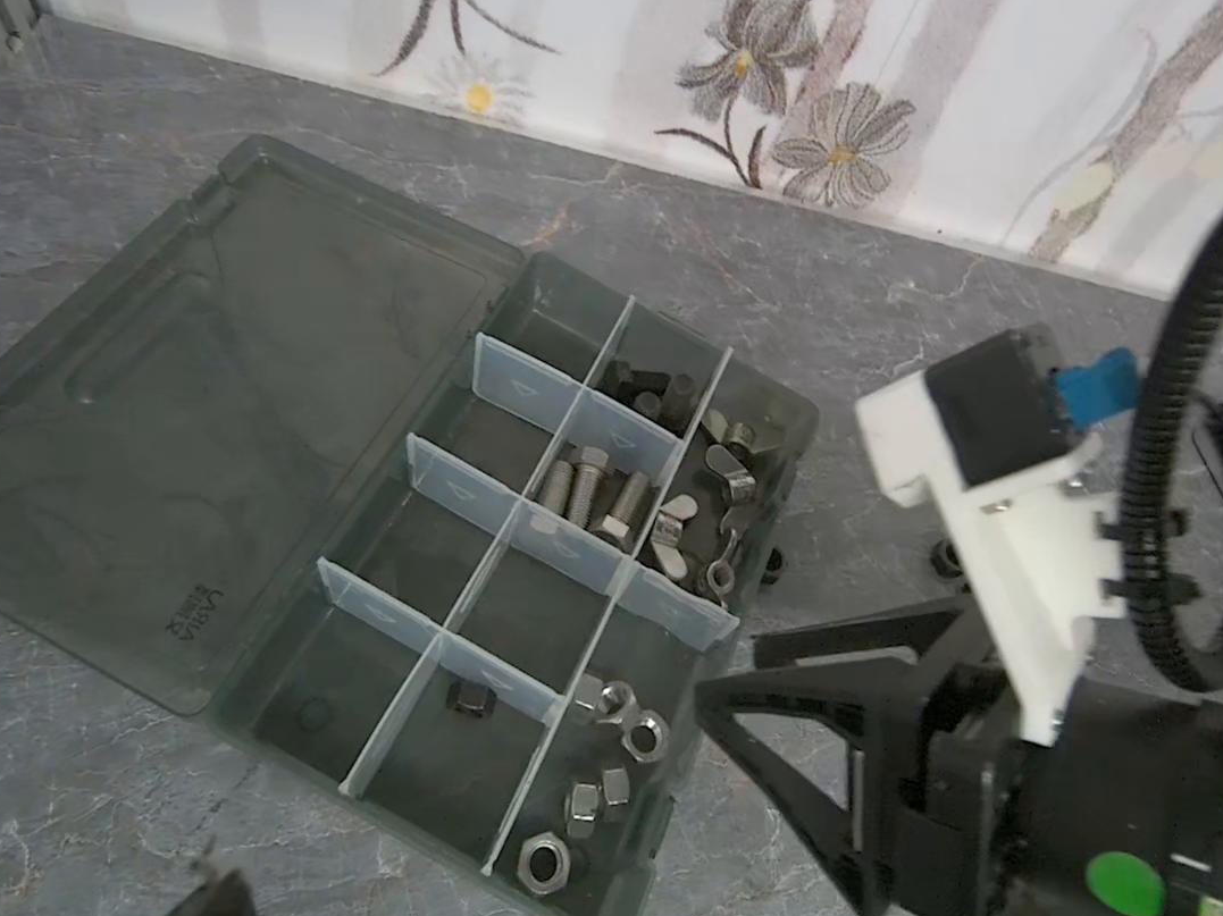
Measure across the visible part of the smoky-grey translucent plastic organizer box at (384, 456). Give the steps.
Real size ≈ 30.2 cm
Edge pixels: (227, 735), (504, 244)
Size in pixels = √((504 - 227)² + (735 - 244)²) = 564 px
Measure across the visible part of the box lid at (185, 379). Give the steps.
Real size ≈ 30.7 cm
Edge pixels: (18, 620), (333, 167)
Size in pixels = √((333 - 18)² + (620 - 167)²) = 552 px
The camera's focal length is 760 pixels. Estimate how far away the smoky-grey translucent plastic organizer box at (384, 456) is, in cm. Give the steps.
Depth = focal length × real size / size in pixels = 760 × 30.2 / 564 = 40.7 cm
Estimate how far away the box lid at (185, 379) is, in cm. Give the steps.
Depth = focal length × real size / size in pixels = 760 × 30.7 / 552 = 42.3 cm
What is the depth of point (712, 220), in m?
0.57
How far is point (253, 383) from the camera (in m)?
0.43
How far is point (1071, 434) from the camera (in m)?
0.18
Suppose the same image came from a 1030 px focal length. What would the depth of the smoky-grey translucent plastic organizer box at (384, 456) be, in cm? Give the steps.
Depth = focal length × real size / size in pixels = 1030 × 30.2 / 564 = 55.2 cm
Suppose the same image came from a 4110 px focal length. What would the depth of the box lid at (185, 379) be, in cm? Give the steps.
Depth = focal length × real size / size in pixels = 4110 × 30.7 / 552 = 228.6 cm
